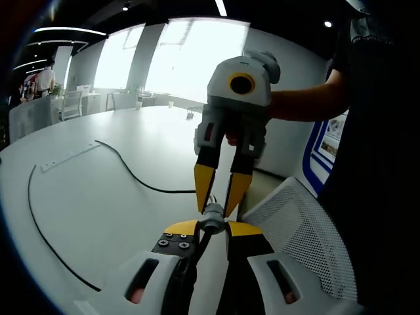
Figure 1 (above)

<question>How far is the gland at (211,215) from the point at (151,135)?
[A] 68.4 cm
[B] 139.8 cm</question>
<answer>A</answer>
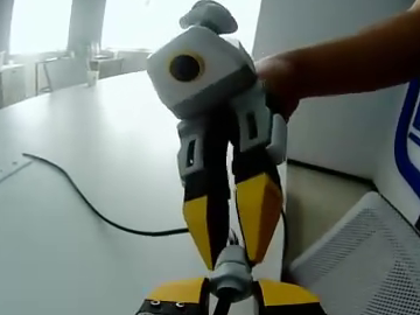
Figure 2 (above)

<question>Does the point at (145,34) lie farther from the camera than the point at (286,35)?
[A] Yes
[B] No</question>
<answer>A</answer>
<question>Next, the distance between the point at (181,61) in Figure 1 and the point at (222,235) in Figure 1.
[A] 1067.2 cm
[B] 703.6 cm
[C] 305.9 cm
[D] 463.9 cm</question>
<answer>C</answer>
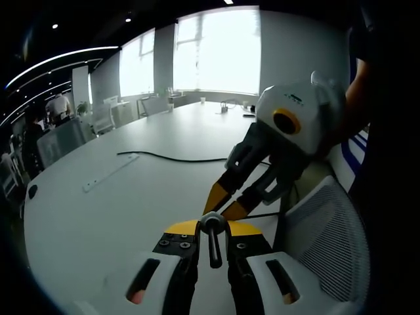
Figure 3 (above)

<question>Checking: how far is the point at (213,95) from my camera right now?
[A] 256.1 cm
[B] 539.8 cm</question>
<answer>A</answer>
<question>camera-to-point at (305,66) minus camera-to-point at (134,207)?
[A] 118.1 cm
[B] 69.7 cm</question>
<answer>A</answer>
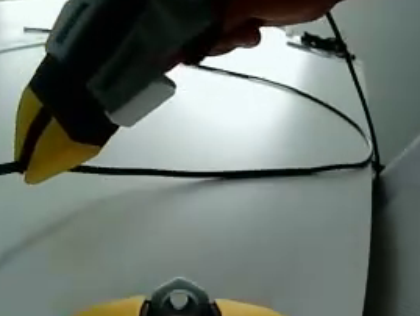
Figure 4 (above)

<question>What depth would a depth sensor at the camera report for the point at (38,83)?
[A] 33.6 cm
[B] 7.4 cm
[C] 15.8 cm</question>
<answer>C</answer>
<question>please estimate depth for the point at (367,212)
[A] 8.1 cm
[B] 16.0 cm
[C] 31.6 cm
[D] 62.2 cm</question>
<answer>C</answer>
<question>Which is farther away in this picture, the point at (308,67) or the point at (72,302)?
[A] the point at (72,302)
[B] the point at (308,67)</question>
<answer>B</answer>
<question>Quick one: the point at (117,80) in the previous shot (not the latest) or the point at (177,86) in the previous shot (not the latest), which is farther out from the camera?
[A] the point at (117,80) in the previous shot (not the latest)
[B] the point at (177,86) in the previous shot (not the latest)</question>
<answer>A</answer>
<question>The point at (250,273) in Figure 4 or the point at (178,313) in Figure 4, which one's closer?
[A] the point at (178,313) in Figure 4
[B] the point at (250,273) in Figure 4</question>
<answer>A</answer>
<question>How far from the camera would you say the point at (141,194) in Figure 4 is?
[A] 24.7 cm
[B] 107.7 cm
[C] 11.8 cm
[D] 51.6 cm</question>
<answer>A</answer>
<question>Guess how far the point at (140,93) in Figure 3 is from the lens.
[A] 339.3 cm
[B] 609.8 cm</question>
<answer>A</answer>
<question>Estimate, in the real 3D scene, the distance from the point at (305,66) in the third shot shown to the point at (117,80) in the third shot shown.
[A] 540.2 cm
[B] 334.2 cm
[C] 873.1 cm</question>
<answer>A</answer>
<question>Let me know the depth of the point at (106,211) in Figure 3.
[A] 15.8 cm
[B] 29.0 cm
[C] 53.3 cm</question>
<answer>B</answer>
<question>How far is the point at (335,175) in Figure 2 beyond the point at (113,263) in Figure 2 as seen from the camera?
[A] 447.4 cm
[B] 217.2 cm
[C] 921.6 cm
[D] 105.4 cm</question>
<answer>B</answer>
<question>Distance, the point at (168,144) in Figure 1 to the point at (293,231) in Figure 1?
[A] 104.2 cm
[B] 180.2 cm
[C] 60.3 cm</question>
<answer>C</answer>
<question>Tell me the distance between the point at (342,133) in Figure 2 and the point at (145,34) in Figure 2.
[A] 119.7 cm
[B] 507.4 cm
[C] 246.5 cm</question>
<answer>C</answer>
